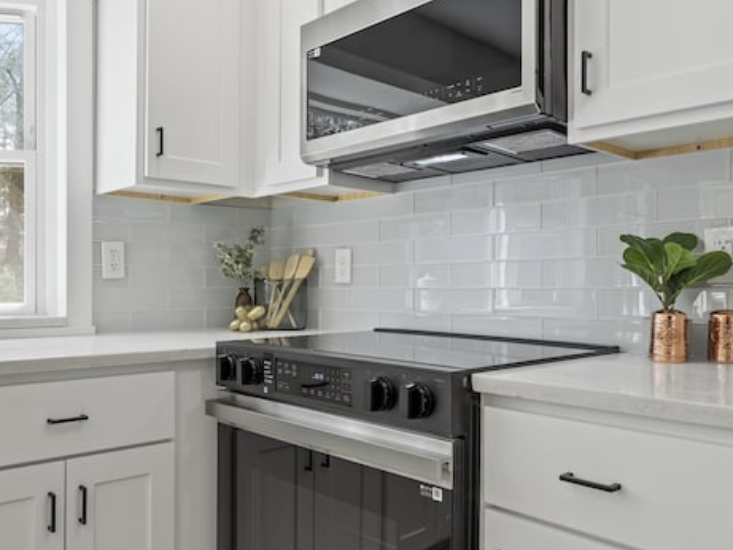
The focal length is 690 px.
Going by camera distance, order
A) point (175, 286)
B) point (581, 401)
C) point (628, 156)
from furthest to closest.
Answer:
point (175, 286)
point (628, 156)
point (581, 401)

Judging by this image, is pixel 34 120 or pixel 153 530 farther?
pixel 34 120

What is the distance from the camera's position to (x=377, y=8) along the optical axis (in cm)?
180

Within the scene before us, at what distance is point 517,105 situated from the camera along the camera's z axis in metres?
1.51

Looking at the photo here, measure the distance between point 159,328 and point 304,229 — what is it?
25.8 inches

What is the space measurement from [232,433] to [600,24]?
132 cm

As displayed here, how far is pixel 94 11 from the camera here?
7.67ft

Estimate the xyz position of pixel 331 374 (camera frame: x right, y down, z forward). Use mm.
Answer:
(-80, 224, 1553)

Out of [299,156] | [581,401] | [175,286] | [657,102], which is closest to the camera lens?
[581,401]

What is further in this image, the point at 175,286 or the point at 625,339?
the point at 175,286

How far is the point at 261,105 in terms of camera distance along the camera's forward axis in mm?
2359

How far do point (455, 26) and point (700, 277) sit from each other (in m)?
0.79

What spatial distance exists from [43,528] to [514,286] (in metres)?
1.39

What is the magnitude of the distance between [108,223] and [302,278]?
71 centimetres

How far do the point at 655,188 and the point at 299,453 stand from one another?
1087mm

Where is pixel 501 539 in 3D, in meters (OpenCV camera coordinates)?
(0.25, 0.50, 1.31)

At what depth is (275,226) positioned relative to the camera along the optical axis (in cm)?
278

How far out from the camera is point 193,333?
236 centimetres

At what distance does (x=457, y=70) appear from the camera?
1.64m

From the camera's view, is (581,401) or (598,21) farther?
(598,21)

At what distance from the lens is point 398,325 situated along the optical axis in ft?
7.60

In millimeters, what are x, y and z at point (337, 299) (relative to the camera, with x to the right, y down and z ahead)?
(-106, 90, 2516)

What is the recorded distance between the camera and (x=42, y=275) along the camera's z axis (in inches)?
91.3
